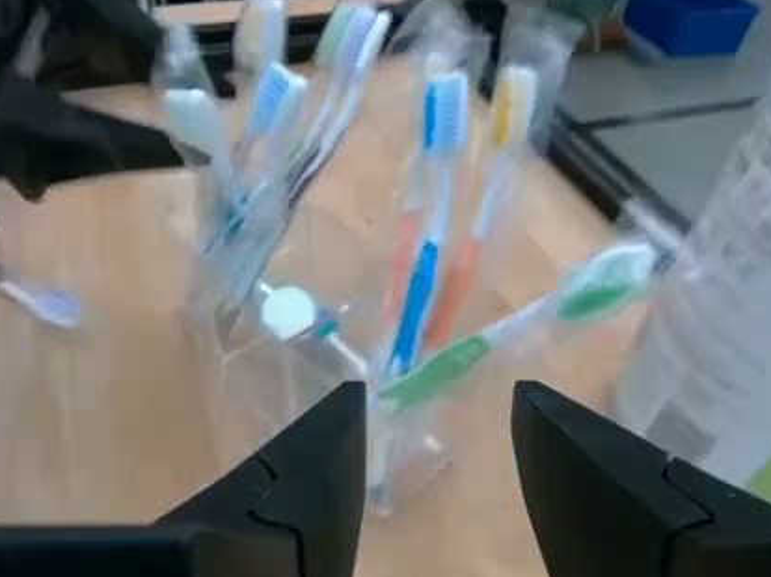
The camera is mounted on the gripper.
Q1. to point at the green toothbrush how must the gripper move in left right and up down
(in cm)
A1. Move 4.9 cm to the right and 0.6 cm up.

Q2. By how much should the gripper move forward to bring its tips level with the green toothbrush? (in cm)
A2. 5.3 cm ahead.

